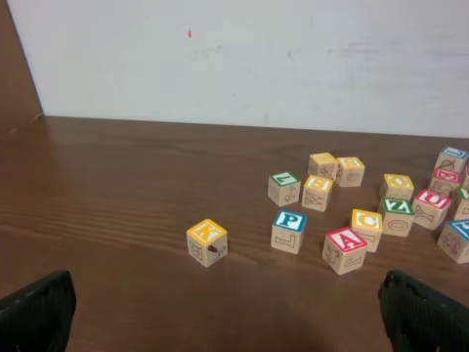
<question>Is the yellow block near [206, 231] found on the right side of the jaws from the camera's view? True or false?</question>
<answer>False</answer>
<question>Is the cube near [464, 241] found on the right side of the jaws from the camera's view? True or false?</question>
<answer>True</answer>
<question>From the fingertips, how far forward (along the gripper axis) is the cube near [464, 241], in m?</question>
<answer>0.174 m</answer>
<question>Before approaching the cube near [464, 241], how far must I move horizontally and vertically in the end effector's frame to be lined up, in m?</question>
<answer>Right: 0.231 m, down: 0.117 m</answer>
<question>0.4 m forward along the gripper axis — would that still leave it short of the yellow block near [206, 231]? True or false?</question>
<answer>False</answer>
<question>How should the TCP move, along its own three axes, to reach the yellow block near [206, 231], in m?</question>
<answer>Left: 0.018 m, down: 0.117 m, forward: 0.191 m</answer>
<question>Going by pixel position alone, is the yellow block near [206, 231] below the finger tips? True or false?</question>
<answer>False</answer>
